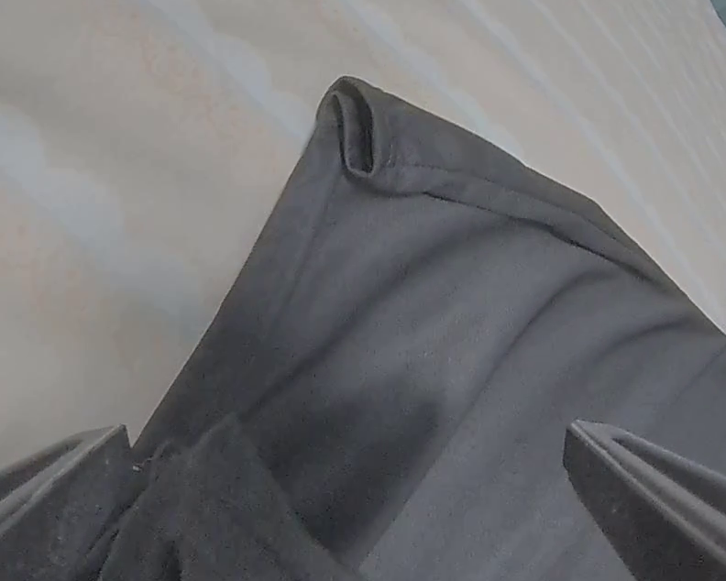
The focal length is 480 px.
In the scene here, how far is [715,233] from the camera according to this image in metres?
0.41

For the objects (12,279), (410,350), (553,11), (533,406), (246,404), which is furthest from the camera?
(553,11)

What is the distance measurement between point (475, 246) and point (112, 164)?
0.446 feet

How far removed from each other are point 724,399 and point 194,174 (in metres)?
0.41

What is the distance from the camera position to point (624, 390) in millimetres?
238

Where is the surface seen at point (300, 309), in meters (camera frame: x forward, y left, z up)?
(0.146, 0.019, -0.006)

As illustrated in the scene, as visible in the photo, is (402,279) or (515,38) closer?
(402,279)

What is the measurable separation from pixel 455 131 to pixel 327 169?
59 mm

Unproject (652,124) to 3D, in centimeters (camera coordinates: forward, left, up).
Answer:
(36.8, -26.0, 13.8)

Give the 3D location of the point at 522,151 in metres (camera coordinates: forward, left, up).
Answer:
(0.240, -0.085, 0.072)

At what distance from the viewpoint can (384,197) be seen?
171 millimetres

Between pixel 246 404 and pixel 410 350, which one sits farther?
pixel 410 350

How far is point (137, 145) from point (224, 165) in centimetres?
2.8

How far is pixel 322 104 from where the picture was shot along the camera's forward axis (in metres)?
0.17

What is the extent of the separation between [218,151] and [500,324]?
0.409ft

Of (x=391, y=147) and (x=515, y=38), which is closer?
(x=391, y=147)

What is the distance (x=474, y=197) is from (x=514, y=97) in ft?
0.32

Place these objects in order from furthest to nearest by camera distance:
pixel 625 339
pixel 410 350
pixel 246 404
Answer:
pixel 625 339 > pixel 410 350 > pixel 246 404

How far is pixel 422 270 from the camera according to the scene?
17.4 centimetres

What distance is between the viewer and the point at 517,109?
0.25 metres

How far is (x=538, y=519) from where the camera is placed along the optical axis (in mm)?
187

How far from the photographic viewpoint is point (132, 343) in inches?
4.77

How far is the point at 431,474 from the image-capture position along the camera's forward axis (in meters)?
0.16
